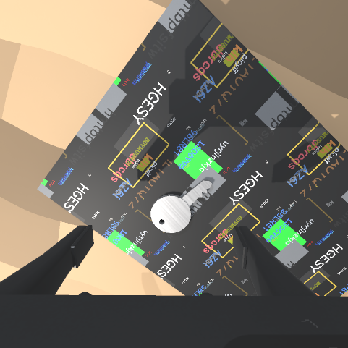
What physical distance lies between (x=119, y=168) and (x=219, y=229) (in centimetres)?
8.3

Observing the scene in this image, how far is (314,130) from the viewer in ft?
0.509

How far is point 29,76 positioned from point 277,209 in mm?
189

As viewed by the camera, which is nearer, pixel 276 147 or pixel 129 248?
pixel 276 147

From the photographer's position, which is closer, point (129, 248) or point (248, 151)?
point (248, 151)

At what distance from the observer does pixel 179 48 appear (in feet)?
0.483

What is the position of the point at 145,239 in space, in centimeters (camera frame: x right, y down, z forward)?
(-2.1, 4.9, 17.9)

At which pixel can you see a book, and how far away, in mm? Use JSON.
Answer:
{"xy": [229, 142], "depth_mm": 159}

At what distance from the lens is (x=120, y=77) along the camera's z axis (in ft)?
0.501

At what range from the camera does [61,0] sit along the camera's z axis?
0.155 meters

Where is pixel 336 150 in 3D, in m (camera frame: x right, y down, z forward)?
(0.107, -0.015, 0.158)

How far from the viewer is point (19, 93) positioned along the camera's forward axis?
16.9 centimetres

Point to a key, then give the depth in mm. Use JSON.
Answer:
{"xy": [176, 208], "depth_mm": 168}

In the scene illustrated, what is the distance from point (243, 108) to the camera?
0.154 m

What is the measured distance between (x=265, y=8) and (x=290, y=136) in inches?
3.08

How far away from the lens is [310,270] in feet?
0.590

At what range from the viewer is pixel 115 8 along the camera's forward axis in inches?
6.09
